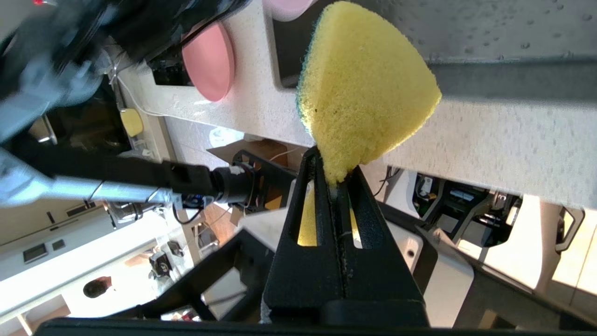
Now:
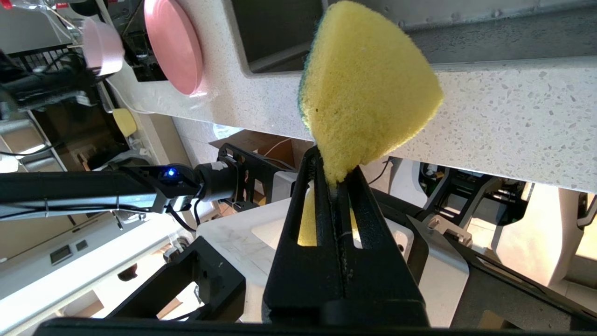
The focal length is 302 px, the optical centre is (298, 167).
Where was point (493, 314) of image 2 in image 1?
[493, 314]
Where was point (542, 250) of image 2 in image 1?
[523, 272]
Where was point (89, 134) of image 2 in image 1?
[95, 131]
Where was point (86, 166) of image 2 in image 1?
hidden
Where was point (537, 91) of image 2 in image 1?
[544, 125]
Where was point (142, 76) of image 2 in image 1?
[159, 79]
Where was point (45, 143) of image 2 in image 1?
[50, 136]
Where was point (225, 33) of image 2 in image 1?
[262, 51]
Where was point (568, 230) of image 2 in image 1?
[547, 253]
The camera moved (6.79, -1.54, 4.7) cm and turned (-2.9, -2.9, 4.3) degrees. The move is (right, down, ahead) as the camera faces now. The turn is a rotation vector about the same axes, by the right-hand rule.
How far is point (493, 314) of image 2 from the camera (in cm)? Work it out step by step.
Same point in image 1: (493, 314)
Lens distortion: small
Corrected for the turn = (493, 314) rotated by (2.9, 2.9, -4.3) degrees = (521, 285)
Disparity in y = 285 - 314 = -29 px
Pixels from centre = 285 - 167 = 118 px
Depth = (focal length * move down - pixels from centre * move ahead) / disparity = (302 * (-1.54) - 118 * 4.7) / (-29) = (-465.08 - 554.6) / (-29) = -1019.68 / (-29) = 35.2 cm
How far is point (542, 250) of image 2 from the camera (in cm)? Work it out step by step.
Same point in image 1: (523, 272)
Lens distortion: small
Corrected for the turn = (523, 272) rotated by (2.9, 2.9, -4.3) degrees = (551, 241)
Disparity in x = 551 - 542 = 9 px, too small to triangulate
Depth ≈ 90.5 cm
